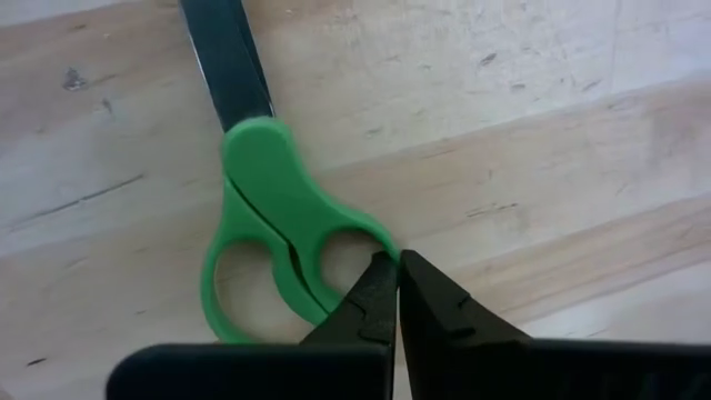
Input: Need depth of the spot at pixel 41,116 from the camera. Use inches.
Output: 3.2 inches
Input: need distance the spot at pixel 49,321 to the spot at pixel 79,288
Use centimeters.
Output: 1.5 centimeters
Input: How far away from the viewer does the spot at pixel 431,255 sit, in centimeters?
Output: 11.4 centimeters
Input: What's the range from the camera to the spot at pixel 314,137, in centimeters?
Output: 9.4 centimeters
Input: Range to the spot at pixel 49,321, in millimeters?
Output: 103 millimeters
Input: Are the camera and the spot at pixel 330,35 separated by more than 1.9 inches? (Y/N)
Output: Y
